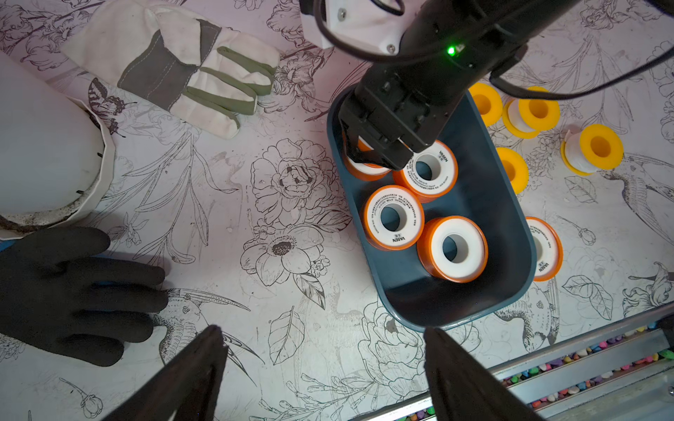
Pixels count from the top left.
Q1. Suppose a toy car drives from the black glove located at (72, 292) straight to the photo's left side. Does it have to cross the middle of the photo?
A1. no

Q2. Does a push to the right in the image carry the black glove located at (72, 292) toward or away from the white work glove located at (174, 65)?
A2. toward

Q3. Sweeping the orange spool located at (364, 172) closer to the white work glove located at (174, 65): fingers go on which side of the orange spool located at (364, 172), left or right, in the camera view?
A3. right

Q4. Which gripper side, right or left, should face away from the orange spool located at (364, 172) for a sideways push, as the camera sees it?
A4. left

